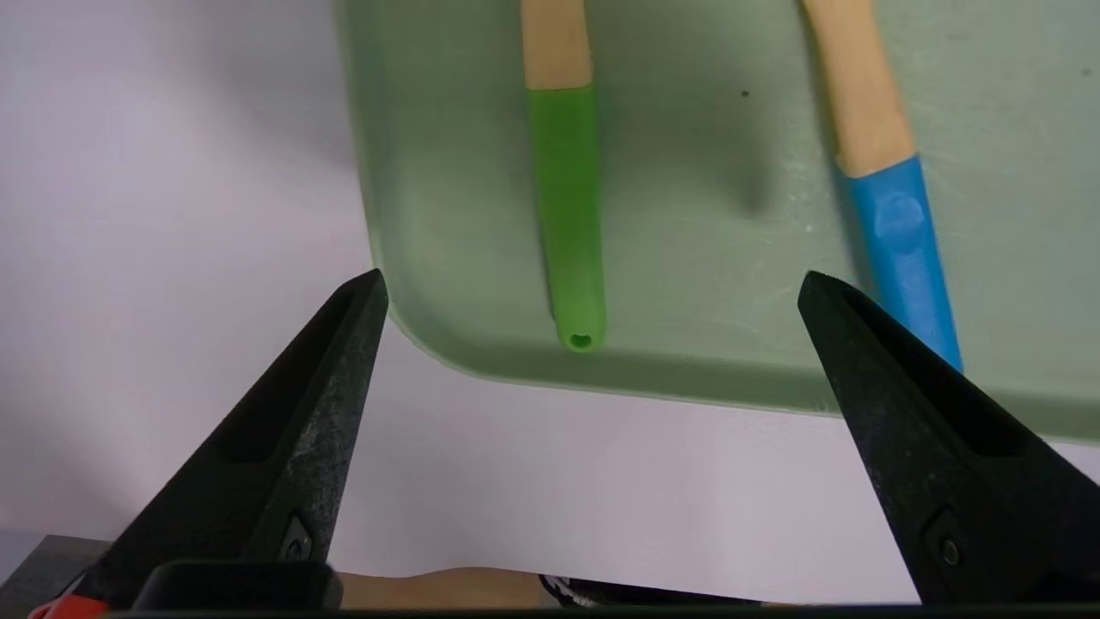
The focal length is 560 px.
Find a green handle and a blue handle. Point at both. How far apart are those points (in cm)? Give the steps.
Green handle: pixel (566, 216), depth ≈ 13.7 cm
Blue handle: pixel (902, 231), depth ≈ 12.8 cm
Difference across the image ≈ 7.8 cm
Depth difference = 13.7 - 12.8 = 0.9 cm
Distance = sqrt(difference across the image^2 + depth difference^2) = sqrt(7.8^2 + 0.9^2) = 7.9 cm
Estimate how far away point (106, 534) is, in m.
0.29
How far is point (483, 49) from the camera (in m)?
0.13
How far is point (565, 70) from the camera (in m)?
0.12
